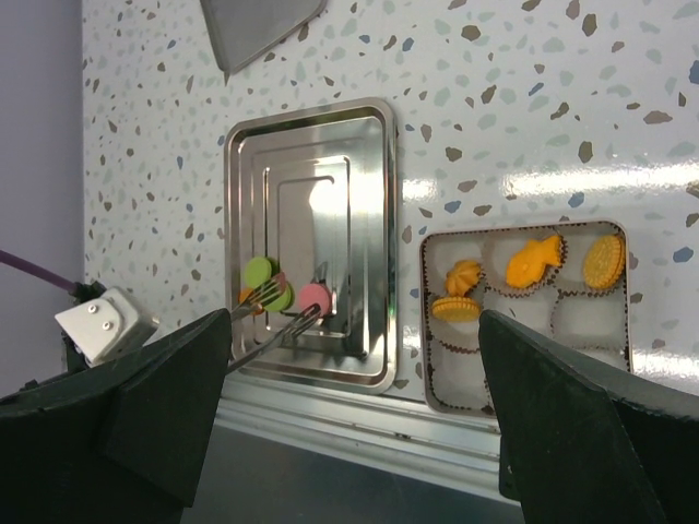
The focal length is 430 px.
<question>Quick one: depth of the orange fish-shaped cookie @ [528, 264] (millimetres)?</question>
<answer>The depth is 403 millimetres.</answer>
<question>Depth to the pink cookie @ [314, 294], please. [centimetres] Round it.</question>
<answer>About 54 centimetres from the camera.</answer>
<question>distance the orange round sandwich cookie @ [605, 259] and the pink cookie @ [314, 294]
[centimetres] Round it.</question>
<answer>I get 32 centimetres.</answer>
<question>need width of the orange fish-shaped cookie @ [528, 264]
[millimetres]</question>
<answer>I'd estimate 30 millimetres.</answer>
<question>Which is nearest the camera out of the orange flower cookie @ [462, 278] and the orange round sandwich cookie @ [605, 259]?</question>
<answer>Closer: the orange round sandwich cookie</answer>
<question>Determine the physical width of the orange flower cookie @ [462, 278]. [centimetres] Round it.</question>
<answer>3 centimetres or so.</answer>
